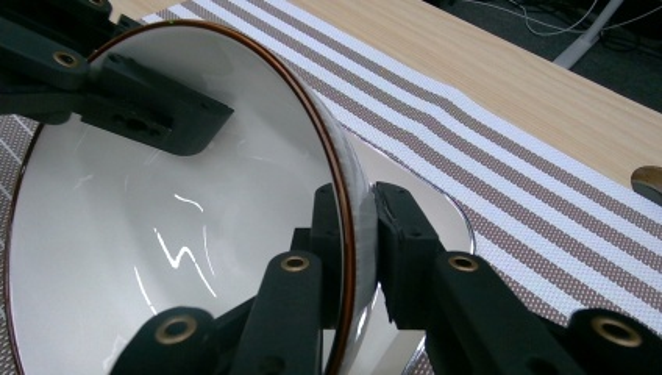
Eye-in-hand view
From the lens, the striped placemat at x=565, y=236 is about 0.182 m away.
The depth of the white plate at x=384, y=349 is 0.139 m.
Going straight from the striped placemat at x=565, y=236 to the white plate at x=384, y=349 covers 0.120 m.
